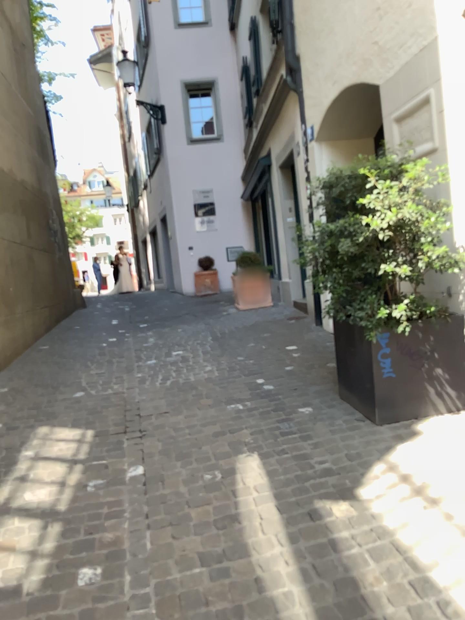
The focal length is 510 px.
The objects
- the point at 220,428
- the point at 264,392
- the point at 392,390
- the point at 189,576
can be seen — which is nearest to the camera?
the point at 189,576

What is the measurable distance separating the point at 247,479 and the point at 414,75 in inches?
113

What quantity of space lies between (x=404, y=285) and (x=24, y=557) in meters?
2.33

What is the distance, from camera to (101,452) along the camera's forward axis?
311cm

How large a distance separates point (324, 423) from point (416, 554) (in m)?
1.32

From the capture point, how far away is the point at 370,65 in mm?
4043

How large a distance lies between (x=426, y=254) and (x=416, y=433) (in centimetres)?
101

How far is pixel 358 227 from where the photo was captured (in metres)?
2.91

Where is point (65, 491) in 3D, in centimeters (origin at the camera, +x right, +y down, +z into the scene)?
(-88, 96, 265)

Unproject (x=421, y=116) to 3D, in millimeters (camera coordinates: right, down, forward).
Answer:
(1272, -1299, 3439)

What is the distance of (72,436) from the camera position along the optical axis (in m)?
3.39

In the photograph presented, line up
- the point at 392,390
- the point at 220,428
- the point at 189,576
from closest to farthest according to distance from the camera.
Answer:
1. the point at 189,576
2. the point at 392,390
3. the point at 220,428

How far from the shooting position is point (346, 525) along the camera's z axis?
7.00 ft

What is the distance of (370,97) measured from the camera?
14.6ft

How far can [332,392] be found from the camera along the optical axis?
379 centimetres

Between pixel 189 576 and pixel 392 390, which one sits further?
pixel 392 390

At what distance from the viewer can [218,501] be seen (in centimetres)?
246

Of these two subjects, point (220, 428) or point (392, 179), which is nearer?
point (392, 179)

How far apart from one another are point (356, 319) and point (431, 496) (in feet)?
3.95

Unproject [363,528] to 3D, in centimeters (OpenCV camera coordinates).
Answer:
(54, 91, 210)

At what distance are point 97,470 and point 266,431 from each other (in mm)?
1045

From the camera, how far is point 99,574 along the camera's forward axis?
2027 millimetres
